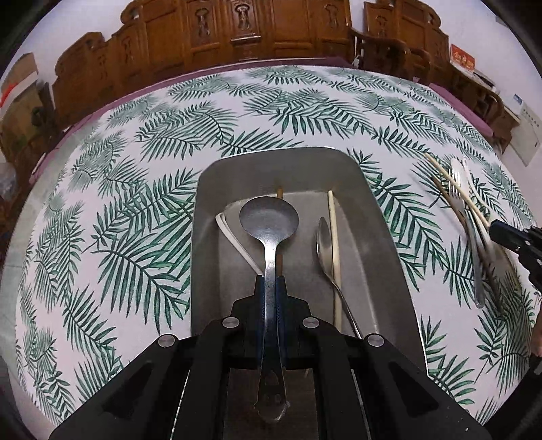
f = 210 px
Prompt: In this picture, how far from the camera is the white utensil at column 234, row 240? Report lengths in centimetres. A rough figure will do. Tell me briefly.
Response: The white utensil at column 234, row 240 appears at a camera distance of 17 centimeters.

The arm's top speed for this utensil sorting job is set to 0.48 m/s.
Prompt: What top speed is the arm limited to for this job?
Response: 0.48 m/s

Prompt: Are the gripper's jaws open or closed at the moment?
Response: They are closed around the handle of a utensil.

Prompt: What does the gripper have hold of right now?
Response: It is holding a shiny metal spoon.

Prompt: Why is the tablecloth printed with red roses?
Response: It isn't; the tablecloth is white with green leaves.

